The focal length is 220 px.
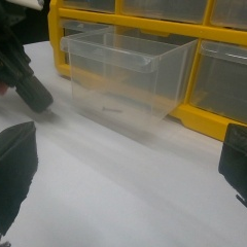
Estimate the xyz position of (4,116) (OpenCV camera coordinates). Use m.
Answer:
(-0.161, -0.009, 0.291)

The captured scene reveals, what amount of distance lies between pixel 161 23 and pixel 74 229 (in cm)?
24.0

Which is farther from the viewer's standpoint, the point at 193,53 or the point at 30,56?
the point at 30,56

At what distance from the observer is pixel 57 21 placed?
0.37 meters

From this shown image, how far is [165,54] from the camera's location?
20.2cm

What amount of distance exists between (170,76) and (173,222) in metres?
0.14

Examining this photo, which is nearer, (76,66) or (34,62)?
(76,66)

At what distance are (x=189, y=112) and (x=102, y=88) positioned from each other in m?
0.11

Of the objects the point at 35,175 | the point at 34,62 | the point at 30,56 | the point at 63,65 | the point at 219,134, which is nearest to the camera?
the point at 35,175

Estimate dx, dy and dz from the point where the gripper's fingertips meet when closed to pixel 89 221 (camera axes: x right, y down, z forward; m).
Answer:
(-0.026, 0.069, 0.057)

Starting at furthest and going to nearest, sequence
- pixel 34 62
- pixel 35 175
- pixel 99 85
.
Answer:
pixel 34 62 > pixel 99 85 > pixel 35 175

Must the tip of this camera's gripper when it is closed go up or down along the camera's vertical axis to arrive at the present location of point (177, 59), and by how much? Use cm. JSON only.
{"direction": "up", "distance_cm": 7.1}

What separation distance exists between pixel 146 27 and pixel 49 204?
23.3 cm

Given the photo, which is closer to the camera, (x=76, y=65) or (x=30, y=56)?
(x=76, y=65)

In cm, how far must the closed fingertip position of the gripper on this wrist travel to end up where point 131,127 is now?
14.1

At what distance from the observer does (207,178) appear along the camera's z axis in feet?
0.72

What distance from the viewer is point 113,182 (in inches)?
8.10

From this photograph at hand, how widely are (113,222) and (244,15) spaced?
22.6 cm

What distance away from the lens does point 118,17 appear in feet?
0.99

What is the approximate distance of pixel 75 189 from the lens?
0.20m

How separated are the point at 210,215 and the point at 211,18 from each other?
0.638 feet

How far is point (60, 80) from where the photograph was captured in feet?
1.32

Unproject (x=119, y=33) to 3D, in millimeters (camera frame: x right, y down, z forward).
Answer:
(-6, -127, 315)

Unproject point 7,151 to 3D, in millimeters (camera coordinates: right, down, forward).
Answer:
(-34, 8, 63)

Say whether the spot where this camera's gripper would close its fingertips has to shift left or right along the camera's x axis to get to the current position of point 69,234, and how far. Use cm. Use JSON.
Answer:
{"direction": "left", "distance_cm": 3.9}

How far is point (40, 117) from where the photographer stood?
292mm

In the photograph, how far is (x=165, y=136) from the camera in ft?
0.90
